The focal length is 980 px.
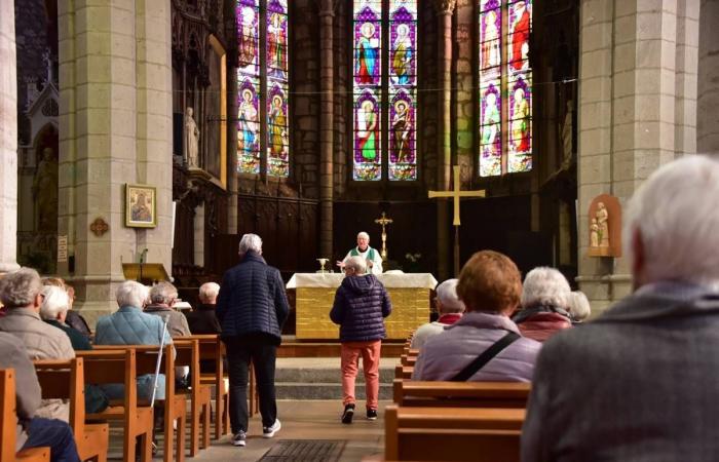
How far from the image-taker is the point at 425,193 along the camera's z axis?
2411cm

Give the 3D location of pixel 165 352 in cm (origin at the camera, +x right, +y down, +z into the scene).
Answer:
(-120, 75, 609)

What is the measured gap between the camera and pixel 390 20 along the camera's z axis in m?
24.9

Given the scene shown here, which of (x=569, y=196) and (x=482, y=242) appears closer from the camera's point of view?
(x=569, y=196)

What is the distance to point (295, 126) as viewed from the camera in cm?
2427

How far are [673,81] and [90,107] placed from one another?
7447 mm

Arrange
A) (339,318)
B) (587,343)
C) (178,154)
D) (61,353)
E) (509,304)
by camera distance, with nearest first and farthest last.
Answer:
(587,343) < (509,304) < (61,353) < (339,318) < (178,154)

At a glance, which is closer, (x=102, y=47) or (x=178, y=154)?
(x=102, y=47)

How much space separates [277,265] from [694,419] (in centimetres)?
2132

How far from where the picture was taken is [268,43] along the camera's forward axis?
2388 centimetres

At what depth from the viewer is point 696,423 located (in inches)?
68.5

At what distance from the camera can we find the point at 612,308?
6.07 ft

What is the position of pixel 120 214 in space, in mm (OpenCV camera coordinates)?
(-3112, -221, 12828)

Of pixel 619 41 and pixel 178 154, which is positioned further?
pixel 178 154

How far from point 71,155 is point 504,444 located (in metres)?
11.4

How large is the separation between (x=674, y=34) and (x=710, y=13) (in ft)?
14.4

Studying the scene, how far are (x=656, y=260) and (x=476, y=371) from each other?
6.01 feet

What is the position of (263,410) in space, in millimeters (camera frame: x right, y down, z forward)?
(-757, 1413, 7762)

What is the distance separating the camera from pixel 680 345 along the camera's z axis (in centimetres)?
175

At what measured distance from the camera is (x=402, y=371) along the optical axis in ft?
15.5

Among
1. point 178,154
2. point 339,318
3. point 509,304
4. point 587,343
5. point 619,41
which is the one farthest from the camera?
point 178,154

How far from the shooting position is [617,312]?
1798 mm

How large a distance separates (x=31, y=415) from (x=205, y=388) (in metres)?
3.55
